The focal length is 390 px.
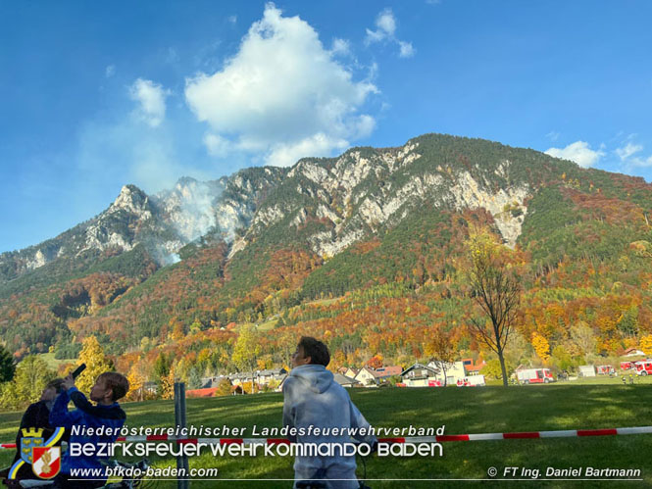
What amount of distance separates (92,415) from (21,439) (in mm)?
1507

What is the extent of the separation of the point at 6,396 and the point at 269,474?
64.3 meters

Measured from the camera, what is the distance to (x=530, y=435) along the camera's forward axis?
6789mm

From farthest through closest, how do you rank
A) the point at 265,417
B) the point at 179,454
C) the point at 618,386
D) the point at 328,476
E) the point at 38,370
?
the point at 38,370 → the point at 618,386 → the point at 265,417 → the point at 179,454 → the point at 328,476

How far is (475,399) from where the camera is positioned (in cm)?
1800

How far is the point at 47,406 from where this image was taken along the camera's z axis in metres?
5.39

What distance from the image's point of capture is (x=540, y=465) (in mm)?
7945

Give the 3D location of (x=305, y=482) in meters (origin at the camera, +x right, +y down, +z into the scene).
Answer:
(-0.18, 2.08, 3.41)

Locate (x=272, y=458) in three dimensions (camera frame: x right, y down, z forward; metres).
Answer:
(-1.30, 5.14, 9.38)

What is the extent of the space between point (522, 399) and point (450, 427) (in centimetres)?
688

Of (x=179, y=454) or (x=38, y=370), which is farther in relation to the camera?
(x=38, y=370)

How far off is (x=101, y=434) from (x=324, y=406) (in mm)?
2791

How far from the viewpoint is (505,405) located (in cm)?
1557

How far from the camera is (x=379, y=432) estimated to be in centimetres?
1116

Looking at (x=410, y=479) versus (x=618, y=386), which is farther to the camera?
(x=618, y=386)

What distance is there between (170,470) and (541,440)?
864cm

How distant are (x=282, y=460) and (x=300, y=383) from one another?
6.85 m

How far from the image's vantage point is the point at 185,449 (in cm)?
512

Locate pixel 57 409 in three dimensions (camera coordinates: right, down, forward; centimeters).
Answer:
(-308, 189, 447)

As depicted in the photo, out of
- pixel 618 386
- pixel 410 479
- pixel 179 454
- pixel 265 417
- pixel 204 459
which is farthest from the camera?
pixel 618 386

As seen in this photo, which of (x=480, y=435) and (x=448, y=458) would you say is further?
(x=448, y=458)

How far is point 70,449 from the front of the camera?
169 inches

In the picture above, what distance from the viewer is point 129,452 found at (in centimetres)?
945
